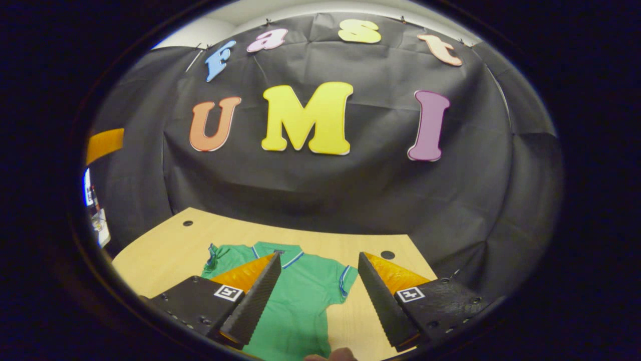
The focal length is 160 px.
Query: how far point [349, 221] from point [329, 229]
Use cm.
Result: 9.1 centimetres
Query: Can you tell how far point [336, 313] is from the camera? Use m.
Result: 0.255 metres
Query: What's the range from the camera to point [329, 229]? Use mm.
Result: 636 millimetres
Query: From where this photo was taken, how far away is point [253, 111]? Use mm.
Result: 521 millimetres
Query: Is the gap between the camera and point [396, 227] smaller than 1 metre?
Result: Yes
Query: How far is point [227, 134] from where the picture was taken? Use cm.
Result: 56.9 centimetres
